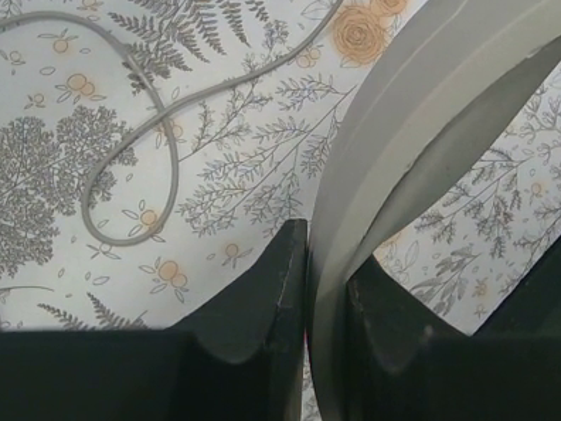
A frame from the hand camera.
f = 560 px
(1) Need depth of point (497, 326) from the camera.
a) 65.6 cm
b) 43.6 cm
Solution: b) 43.6 cm
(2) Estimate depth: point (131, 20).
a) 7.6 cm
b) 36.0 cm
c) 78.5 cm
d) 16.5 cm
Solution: b) 36.0 cm
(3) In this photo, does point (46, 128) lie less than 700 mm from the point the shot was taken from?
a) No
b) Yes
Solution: b) Yes
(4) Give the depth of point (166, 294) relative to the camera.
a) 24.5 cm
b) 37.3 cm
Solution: b) 37.3 cm
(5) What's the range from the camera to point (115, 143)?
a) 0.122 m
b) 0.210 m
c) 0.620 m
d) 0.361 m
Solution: d) 0.361 m
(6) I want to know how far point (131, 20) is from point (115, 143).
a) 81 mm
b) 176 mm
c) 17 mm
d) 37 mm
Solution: a) 81 mm
